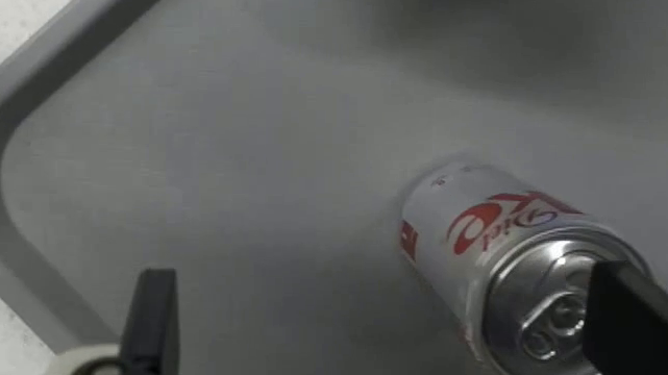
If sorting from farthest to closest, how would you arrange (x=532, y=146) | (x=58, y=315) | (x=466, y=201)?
(x=532, y=146)
(x=58, y=315)
(x=466, y=201)

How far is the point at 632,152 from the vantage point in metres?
0.34

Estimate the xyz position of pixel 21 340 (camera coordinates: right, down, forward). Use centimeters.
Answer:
(-13.7, 6.7, 32.0)

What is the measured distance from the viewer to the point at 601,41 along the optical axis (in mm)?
329

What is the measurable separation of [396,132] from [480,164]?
3.7 centimetres

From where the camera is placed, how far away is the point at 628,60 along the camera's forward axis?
1.091 ft

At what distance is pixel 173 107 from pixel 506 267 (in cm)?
15.1

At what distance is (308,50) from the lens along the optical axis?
31.4 centimetres

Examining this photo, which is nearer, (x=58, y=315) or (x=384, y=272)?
(x=58, y=315)

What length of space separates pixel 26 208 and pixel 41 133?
32 mm

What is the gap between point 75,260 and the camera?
0.32 meters

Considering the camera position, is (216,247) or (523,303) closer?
(523,303)

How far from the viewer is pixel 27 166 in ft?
1.01

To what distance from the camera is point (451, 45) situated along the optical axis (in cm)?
32.1

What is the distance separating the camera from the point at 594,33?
1.077 feet

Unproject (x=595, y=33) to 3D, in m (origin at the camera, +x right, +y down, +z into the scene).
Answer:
(0.104, -0.062, 0.328)

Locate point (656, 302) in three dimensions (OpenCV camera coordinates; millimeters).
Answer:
(58, 21, 146)

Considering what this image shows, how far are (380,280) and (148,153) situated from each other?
114 millimetres

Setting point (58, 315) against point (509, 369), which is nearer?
point (509, 369)

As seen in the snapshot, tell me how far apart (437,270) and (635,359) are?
128mm

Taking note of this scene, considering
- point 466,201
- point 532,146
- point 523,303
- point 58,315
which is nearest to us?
point 523,303

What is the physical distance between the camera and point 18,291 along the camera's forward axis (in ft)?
0.98

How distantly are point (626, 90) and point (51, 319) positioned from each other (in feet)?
0.84
